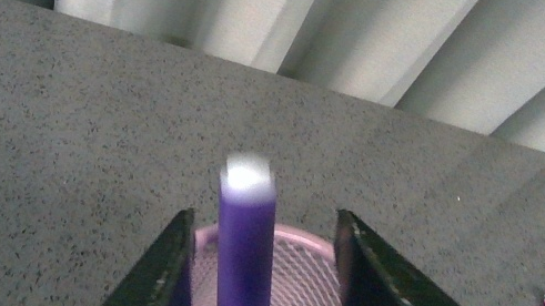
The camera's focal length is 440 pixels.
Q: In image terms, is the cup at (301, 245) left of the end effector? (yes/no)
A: no
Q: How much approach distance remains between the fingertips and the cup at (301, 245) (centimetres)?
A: Approximately 1.9 cm.
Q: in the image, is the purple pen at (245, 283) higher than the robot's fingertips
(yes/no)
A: No.
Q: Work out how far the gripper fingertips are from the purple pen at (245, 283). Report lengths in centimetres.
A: 1.7 cm in a straight line.
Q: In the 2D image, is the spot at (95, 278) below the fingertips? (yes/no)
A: Yes.
